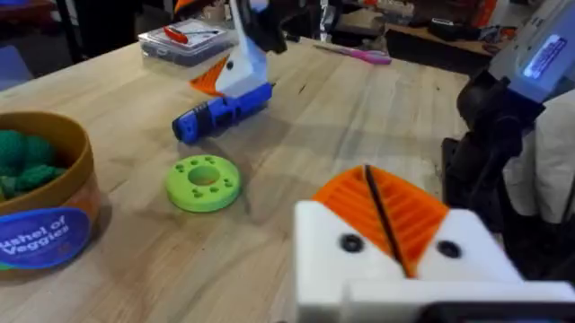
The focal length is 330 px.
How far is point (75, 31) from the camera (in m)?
2.370
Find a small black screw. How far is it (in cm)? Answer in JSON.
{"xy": [350, 241], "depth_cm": 11.5}
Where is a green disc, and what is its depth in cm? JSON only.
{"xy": [202, 180], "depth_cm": 41.0}
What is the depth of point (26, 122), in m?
0.322
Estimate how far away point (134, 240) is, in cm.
33.4
